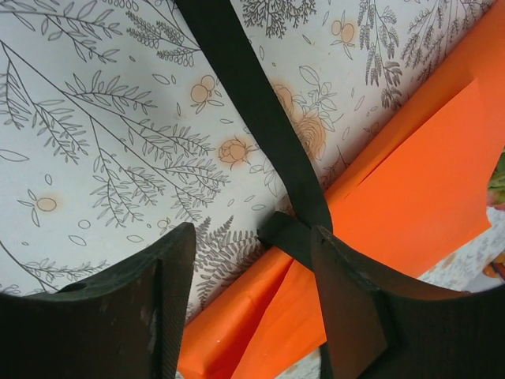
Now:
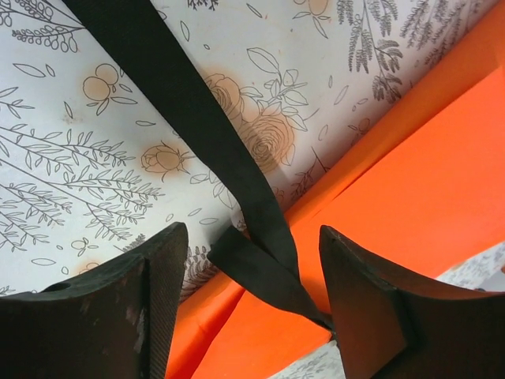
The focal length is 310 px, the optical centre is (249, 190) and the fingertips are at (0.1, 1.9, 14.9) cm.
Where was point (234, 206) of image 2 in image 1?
[278, 194]
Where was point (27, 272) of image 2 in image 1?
[121, 248]
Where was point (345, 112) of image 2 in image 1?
[361, 117]
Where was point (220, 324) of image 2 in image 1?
[269, 299]
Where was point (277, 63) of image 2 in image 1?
[318, 77]
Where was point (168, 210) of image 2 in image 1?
[231, 196]
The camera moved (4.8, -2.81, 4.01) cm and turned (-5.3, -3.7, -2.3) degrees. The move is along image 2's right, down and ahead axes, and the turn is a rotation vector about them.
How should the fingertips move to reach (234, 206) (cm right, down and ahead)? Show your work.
Match in image 1: (278, 194)
Lens distortion: small
Without the rotation = (278, 194) rotated by (5.3, 3.7, 2.3) degrees = (299, 167)
Disparity in x = 299 - 234 = 65 px
Pixels from centre = 299 - 249 = 50 px
Depth = (focal length · move right - pixels from centre · move ahead) / disparity = (310 · 4.8 - 50 · 4.01) / 65 = (1488 - 200.5) / 65 = 1287.5 / 65 = 19.8 cm
Right of the camera = (x - centre x) · depth / focal length = (234 - 249) · 19.8 / 310 = -1.0 cm
Down from the camera = (y - centre y) · depth / focal length = (206 - 190) · 19.8 / 310 = 1.0 cm
Offset = (right, down, depth) - fingertips = (-1.0, 1.0, 19.8) - (0.1, 1.9, 14.9) = (-1.1, -0.9, 4.9) cm
If I closed now, would that point be between the fingertips? no
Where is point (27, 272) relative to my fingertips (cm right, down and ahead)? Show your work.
Match in image 1: (121, 248)
Lens distortion: small
Without the rotation = (121, 248) rotated by (5.3, 3.7, 2.3) degrees = (144, 213)
Disparity in x = 144 - 27 = 117 px
Pixels from centre = 144 - 249 = -105 px
Depth = (focal length · move right - pixels from centre · move ahead) / disparity = (310 · 4.8 - (-105) · 4.01) / 117 = (1488 - (-421.05)) / 117 = 1909.05 / 117 = 16.3 cm
Right of the camera ≈ -11.9 cm
Down from the camera ≈ 4.4 cm
Offset = (right, down, depth) - fingertips = (-11.9, 4.4, 16.3) - (0.1, 1.9, 14.9) = (-12.0, 2.5, 1.4) cm
If I closed now, would that point be between the fingertips? no
